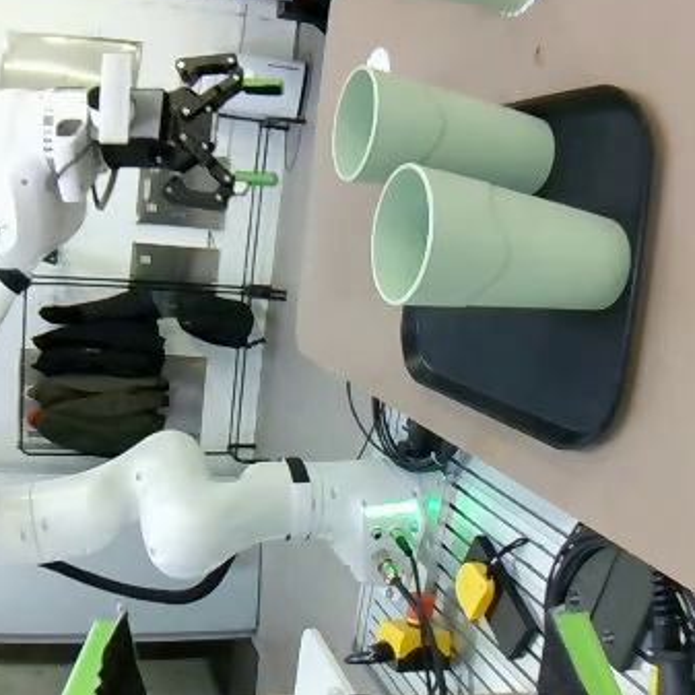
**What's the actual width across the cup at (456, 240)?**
Approx. 7.2 cm

